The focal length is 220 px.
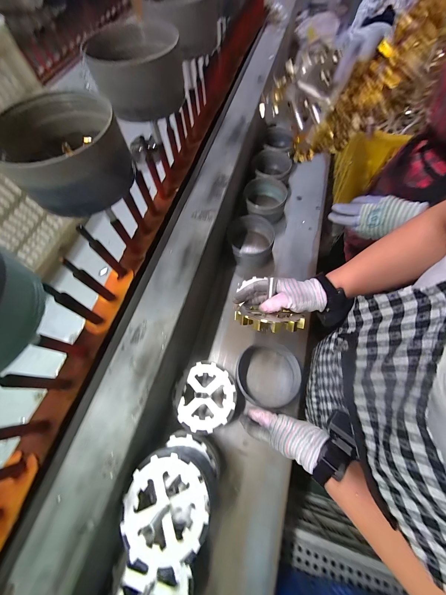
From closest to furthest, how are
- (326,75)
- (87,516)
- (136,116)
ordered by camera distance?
(87,516), (136,116), (326,75)

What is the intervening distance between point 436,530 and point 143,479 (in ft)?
1.135

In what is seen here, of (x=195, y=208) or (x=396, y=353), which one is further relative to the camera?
(x=195, y=208)

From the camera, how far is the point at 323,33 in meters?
1.282

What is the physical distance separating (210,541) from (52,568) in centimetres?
25.9

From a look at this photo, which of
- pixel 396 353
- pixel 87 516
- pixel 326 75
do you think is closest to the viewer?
pixel 396 353

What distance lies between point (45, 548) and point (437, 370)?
49.2cm

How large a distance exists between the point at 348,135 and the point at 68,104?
0.481 meters

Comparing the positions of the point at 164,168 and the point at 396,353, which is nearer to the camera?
the point at 396,353

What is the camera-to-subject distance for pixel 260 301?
1.518 ft

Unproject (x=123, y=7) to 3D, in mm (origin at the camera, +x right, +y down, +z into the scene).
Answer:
(-535, -1559, 1176)

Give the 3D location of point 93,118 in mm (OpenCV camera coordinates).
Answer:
(-166, -229, 280)

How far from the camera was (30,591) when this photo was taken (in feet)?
0.876

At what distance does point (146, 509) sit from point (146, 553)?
1.87 inches

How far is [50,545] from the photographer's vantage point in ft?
0.922

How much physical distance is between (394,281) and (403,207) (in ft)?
0.628

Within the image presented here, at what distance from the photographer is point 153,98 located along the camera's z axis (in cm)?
32.6

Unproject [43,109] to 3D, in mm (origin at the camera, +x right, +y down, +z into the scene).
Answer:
(-215, -225, 262)

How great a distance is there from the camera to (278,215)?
705mm

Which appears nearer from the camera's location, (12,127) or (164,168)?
(12,127)

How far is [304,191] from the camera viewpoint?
2.752ft

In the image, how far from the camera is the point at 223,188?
0.548 metres

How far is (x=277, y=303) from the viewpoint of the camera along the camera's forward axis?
385 millimetres
